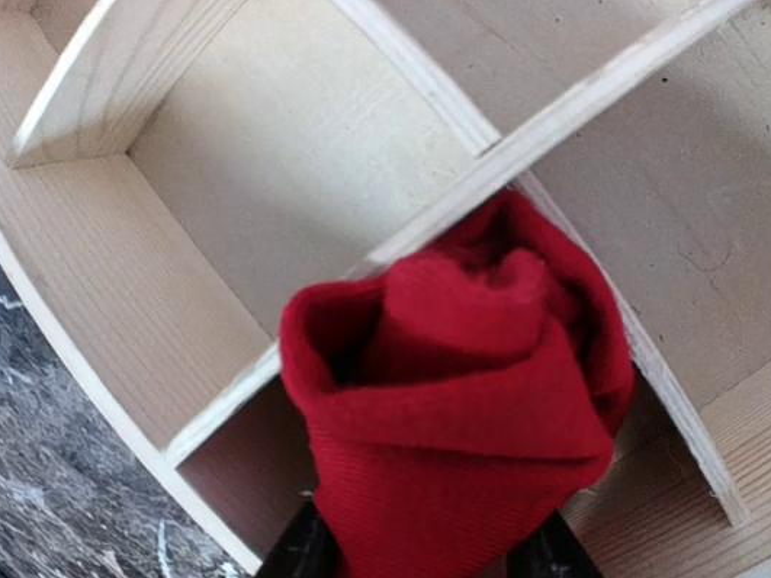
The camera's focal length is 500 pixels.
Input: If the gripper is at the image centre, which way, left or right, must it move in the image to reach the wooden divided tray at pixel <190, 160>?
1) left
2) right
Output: 1)
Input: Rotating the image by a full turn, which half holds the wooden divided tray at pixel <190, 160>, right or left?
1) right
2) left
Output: 2)
